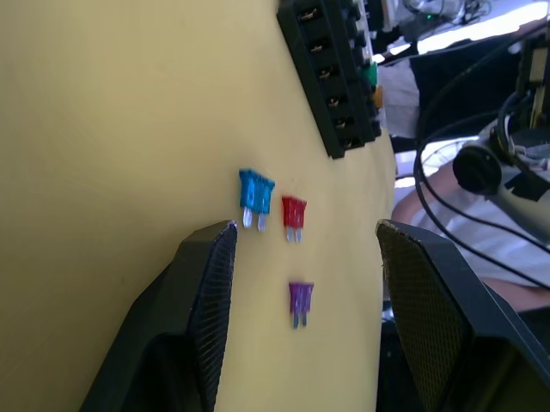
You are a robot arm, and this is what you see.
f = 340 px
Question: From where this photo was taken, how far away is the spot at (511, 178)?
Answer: Somewhere near 0.371 metres.

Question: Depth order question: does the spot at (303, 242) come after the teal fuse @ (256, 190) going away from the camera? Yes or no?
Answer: Yes.

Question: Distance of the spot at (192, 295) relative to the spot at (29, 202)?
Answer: About 0.033 metres.

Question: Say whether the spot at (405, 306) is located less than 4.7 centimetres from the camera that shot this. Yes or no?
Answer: No.

